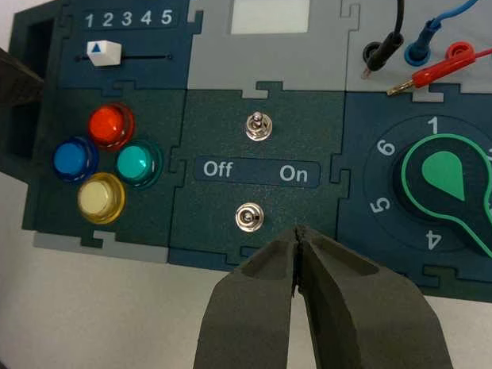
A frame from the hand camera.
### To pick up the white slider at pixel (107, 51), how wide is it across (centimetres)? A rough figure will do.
2 centimetres.

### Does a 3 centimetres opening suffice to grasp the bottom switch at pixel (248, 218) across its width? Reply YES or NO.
YES.

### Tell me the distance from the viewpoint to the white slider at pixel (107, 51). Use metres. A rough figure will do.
0.21 metres.

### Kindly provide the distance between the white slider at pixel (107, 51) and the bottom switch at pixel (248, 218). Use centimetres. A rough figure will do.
14 centimetres.

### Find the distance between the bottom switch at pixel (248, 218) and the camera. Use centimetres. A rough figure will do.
20 centimetres.

